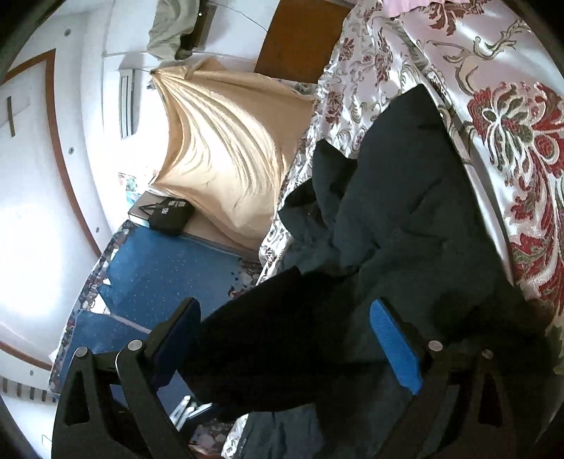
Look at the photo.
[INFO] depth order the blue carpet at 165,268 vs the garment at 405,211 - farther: blue carpet
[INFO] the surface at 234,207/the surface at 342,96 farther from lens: surface at 234,207
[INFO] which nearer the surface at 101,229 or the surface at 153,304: surface at 153,304
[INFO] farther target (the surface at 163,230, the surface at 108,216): surface at 108,216
